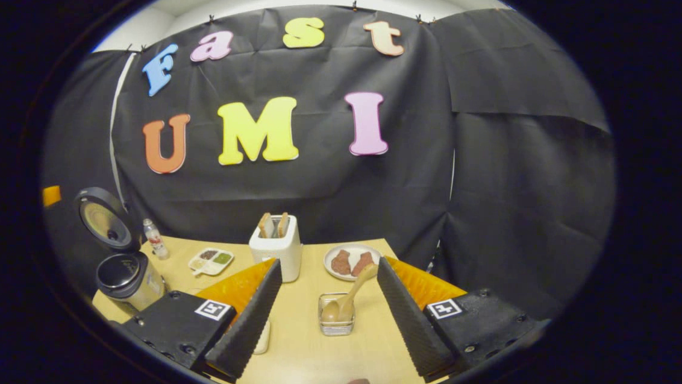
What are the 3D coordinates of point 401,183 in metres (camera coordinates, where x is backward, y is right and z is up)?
(-0.895, 0.290, 0.044)

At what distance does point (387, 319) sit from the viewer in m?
0.374

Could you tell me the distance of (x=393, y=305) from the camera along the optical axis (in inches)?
4.02

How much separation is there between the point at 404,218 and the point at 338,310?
0.690m

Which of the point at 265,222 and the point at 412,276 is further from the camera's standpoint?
the point at 265,222

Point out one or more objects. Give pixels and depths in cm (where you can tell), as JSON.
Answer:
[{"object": "holder", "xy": [337, 321], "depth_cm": 32.3}, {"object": "worktop", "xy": [300, 351]}]

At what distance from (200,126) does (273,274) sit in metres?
0.897

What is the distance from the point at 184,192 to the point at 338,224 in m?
0.774

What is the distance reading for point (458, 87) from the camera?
0.739 m

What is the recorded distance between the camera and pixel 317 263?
63.8 centimetres

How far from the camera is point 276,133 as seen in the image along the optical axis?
30.12 inches

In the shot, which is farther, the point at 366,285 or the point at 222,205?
the point at 222,205

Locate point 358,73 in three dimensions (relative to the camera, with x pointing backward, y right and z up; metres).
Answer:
(-0.753, 0.097, 0.632)

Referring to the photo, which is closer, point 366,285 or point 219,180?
point 366,285

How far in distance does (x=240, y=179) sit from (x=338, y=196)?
0.445m

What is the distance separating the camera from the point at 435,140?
0.863 m

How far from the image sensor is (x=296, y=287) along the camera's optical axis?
1.664 feet

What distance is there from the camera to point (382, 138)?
833 millimetres
